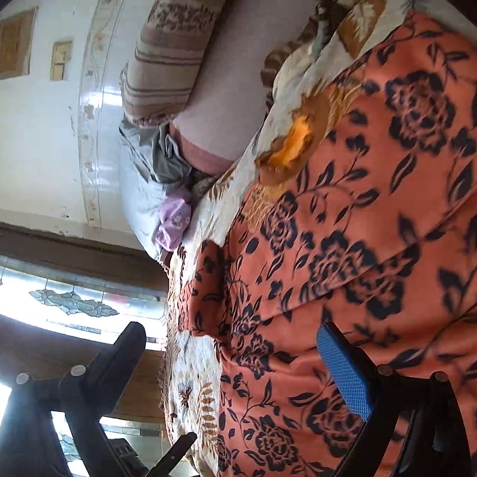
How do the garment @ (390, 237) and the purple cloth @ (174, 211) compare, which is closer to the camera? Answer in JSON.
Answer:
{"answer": "garment"}
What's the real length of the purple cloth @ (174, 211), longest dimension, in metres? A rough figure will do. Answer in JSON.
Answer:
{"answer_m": 0.19}
